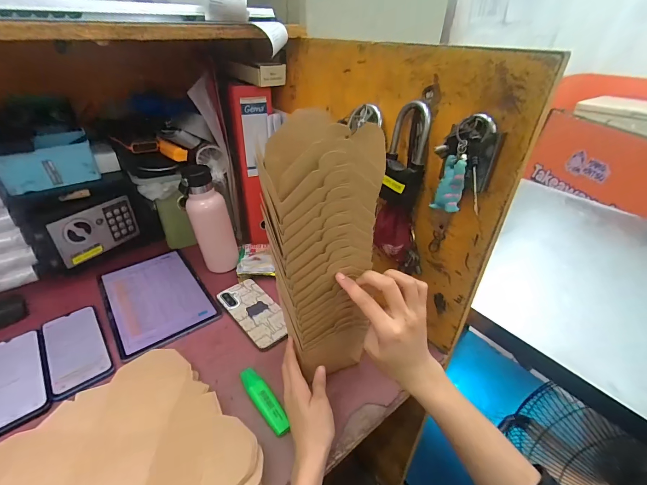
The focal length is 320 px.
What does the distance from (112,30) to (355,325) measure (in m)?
0.47

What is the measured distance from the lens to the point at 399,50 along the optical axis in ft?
1.33

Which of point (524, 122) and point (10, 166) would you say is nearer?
point (524, 122)

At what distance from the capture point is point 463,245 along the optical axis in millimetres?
428

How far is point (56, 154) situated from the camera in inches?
23.20

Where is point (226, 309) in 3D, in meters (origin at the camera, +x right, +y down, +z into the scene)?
(-0.177, 0.121, 0.576)

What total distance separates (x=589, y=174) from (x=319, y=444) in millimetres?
1342

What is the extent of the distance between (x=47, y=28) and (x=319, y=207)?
369 mm

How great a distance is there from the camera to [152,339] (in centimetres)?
51.9

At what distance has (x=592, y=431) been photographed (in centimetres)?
65.4

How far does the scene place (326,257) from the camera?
1.048 ft

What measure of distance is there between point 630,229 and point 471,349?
604 mm

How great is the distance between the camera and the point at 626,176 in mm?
1024

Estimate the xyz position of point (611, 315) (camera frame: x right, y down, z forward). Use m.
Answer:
(0.828, 0.210, 0.913)

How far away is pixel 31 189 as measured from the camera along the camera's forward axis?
23.23 inches

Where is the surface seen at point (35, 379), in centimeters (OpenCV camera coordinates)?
(-41.3, 19.6, 45.5)

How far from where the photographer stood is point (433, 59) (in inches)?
14.79

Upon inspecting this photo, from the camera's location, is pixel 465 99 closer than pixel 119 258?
Yes

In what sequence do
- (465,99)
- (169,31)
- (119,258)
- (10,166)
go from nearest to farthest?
1. (465,99)
2. (169,31)
3. (10,166)
4. (119,258)

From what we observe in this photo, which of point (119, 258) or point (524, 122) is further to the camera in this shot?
point (119, 258)

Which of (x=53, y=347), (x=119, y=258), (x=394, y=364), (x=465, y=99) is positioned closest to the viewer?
(x=394, y=364)

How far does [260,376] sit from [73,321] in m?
0.35

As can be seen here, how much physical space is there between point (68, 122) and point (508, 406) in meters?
1.42
